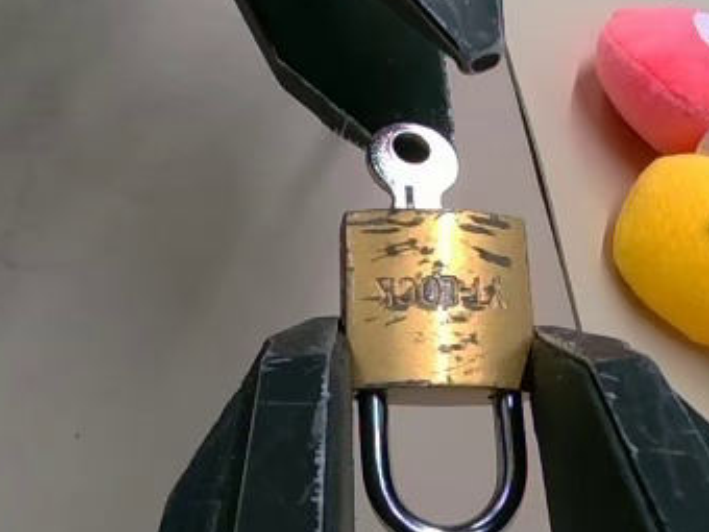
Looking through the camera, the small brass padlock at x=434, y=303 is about 10.6 cm away.
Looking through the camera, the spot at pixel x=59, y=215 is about 20.2 cm away.
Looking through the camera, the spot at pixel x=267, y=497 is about 6.7 cm away.
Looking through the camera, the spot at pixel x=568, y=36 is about 36.6 cm away.
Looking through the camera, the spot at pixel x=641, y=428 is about 7.2 cm away.
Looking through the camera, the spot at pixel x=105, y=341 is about 19.4 cm away.
